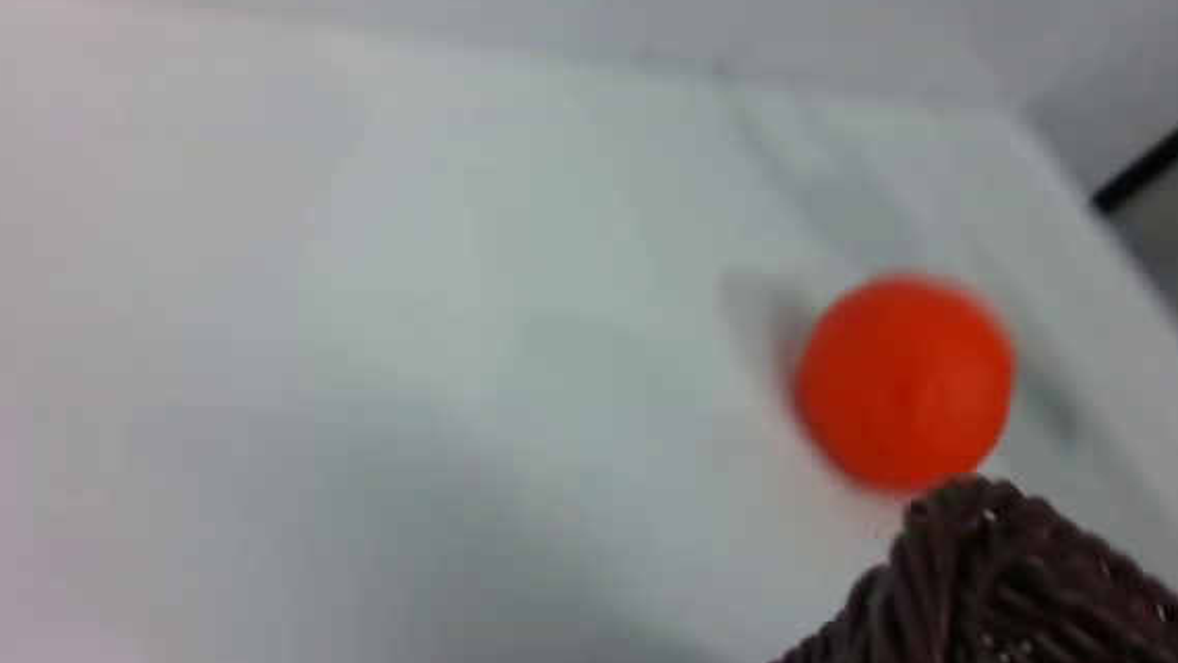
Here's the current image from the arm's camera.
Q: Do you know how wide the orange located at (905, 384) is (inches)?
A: 3.0 inches
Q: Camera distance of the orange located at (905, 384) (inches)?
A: 17.8 inches
